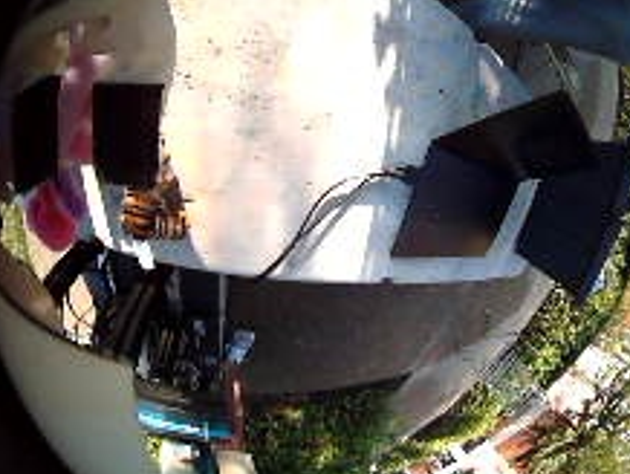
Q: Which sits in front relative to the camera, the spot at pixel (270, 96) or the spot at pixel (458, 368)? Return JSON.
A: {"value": "spot at pixel (270, 96)"}
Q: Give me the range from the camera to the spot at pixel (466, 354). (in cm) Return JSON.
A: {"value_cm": 209.4}
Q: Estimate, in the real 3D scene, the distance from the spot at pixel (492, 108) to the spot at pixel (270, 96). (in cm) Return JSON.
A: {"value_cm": 45.4}
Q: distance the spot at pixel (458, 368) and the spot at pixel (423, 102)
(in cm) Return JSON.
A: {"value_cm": 326.4}
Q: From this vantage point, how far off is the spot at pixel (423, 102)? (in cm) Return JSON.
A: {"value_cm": 28.9}
